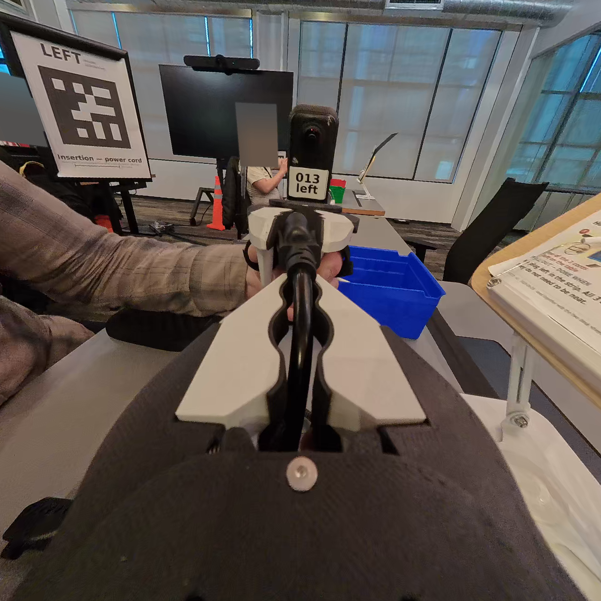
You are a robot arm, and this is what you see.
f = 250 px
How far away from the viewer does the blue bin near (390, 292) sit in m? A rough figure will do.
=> 0.4 metres
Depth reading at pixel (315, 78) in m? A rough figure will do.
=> 4.2 metres
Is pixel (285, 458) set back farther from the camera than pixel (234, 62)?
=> no
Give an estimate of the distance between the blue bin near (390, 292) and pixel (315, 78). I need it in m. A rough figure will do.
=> 5.2 metres
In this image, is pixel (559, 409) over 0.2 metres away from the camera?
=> yes
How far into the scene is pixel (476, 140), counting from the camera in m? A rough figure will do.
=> 4.3 metres
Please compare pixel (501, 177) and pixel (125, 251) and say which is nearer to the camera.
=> pixel (125, 251)
